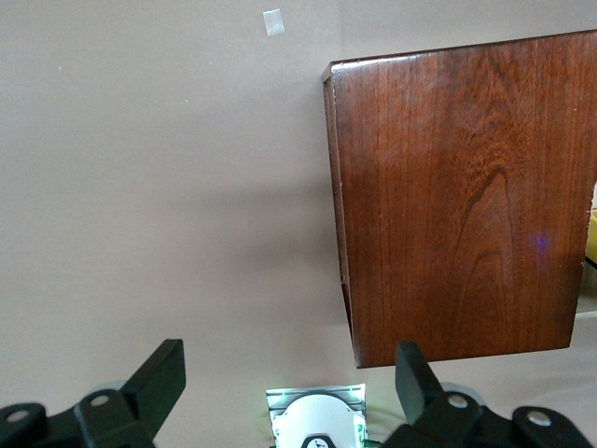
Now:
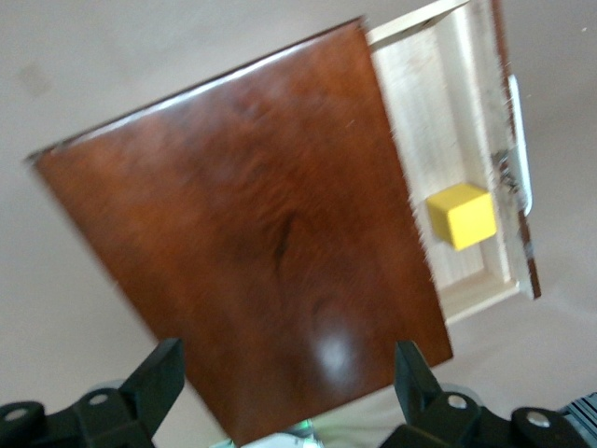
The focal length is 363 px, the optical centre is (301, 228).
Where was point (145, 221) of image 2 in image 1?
[388, 139]
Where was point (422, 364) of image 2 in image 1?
on the gripper
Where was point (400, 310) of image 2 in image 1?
[545, 284]
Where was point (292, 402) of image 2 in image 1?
[422, 339]
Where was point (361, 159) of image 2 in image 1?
[570, 141]
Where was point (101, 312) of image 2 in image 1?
[237, 231]
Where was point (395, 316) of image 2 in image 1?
[538, 288]
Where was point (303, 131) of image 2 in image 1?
[536, 104]
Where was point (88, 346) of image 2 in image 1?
[214, 258]
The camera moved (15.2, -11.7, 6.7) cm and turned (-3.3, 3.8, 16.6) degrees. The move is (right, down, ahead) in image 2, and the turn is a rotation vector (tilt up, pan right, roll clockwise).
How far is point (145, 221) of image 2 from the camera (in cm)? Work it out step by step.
Same point in image 1: (388, 139)
Lens distortion: small
With the camera's turn undone = (388, 139) rotated by (3.3, -3.8, -16.6) degrees = (332, 100)
Disparity in x = 332 - 145 = 187 px
Pixels from centre = 332 - 301 = 31 px
Depth = (focal length · move right - pixels from centre · move ahead) / disparity = (363 · 15.2 - 31 · 6.7) / 187 = (5517.6 - 207.7) / 187 = 5309.9 / 187 = 28.4 cm
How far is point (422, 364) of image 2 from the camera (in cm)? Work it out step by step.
Same point in image 1: it moves with the camera, so can't triangulate
Depth ≈ 12.8 cm
